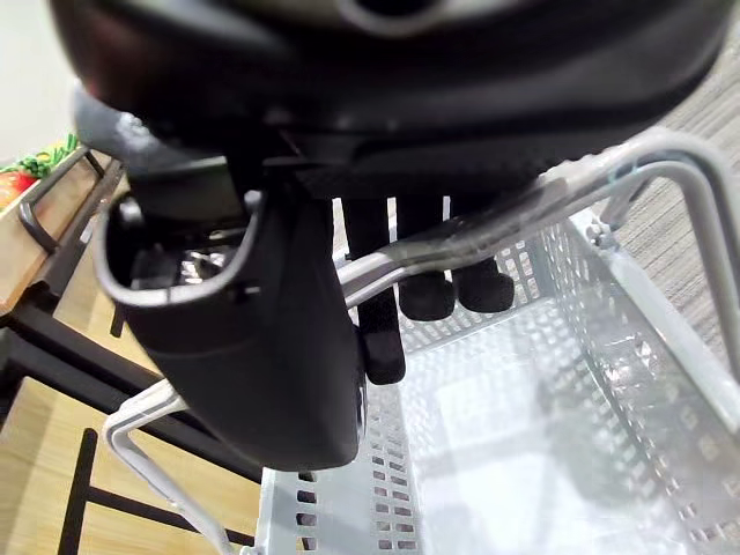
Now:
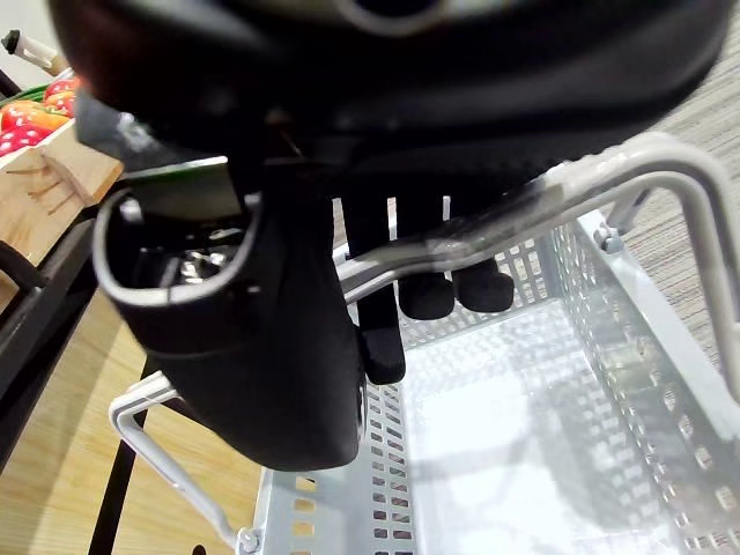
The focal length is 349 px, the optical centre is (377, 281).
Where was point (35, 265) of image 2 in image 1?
out of view
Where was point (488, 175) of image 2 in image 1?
on the gripper
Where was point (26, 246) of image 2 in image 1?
out of view
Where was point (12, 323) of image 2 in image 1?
out of view
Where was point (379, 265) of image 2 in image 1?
moved
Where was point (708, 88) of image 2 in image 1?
hidden
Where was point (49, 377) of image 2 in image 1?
out of view
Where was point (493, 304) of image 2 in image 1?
on the gripper
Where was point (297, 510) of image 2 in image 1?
out of view
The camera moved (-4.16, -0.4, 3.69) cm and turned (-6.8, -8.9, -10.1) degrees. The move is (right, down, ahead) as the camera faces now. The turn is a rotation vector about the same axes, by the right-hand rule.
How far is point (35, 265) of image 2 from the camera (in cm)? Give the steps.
Match in image 1: out of view, so can't triangulate
Depth by eye ≈ 29.8 cm
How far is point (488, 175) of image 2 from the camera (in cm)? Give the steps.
Match in image 1: it moves with the camera, so can't triangulate
Depth by eye ≈ 6.4 cm
